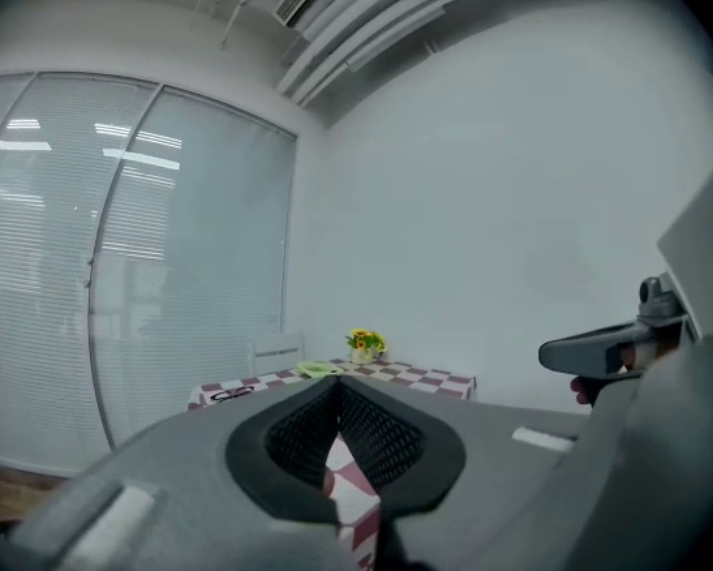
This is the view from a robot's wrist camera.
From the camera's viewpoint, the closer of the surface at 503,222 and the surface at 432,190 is the surface at 503,222.
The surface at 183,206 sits 77.1 cm from the camera.
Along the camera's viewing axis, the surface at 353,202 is 119.1 cm out.
